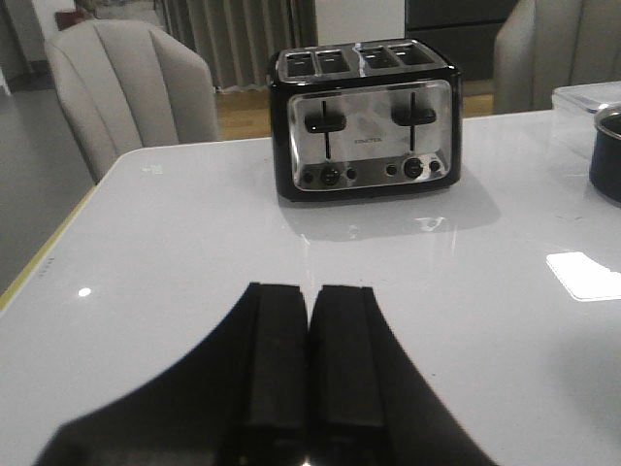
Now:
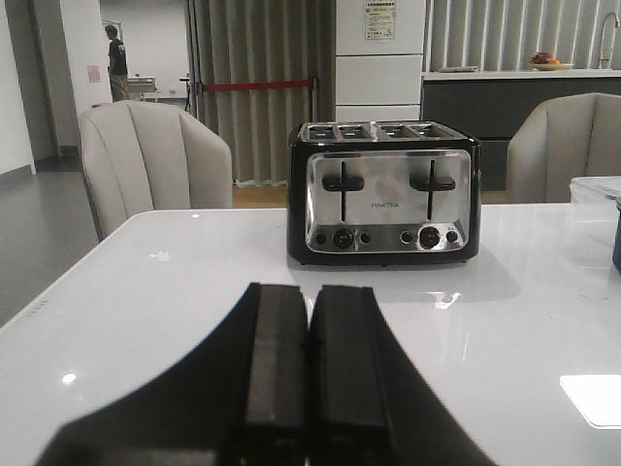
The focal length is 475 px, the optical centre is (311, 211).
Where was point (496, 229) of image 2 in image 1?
[479, 146]
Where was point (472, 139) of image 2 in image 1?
[451, 66]
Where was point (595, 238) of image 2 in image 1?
[574, 149]
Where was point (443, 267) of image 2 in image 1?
[428, 194]
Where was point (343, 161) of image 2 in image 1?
[324, 100]
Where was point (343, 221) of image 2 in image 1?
[328, 159]
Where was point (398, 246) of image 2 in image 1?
[383, 179]
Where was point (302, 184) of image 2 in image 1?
[285, 127]
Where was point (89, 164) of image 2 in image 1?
[66, 96]
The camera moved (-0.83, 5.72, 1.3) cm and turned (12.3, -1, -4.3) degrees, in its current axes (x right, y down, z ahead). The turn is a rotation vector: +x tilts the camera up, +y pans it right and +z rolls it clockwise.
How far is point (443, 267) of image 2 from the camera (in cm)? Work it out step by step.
Same point in image 1: (428, 194)
Lens distortion: small
With the camera's turn undone = (428, 194) rotated by (-12.3, 1, 4.3) degrees = (436, 306)
Shift in y = 306 - 267 = 39 px
Pixels from centre = 306 - 211 = 95 px
Depth = (focal length · move down - pixels from centre · move ahead) / shift = (475 · 5.72 - 95 · 1.3) / 39 = (2717 - 123.5) / 39 = 2593.5 / 39 = 66.5 cm
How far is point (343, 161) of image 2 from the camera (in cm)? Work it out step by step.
Same point in image 1: (324, 100)
Lens distortion: small
With the camera's turn undone = (324, 100) rotated by (-12.3, 1, 4.3) degrees = (336, 205)
Shift in y = 205 - 161 = 44 px
Pixels from centre = 205 - 211 = -6 px
Depth = (focal length · move down - pixels from centre · move ahead) / shift = (475 · 5.72 - (-6) · 1.3) / 44 = (2717 - (-7.8)) / 44 = 2724.8 / 44 = 61.9 cm
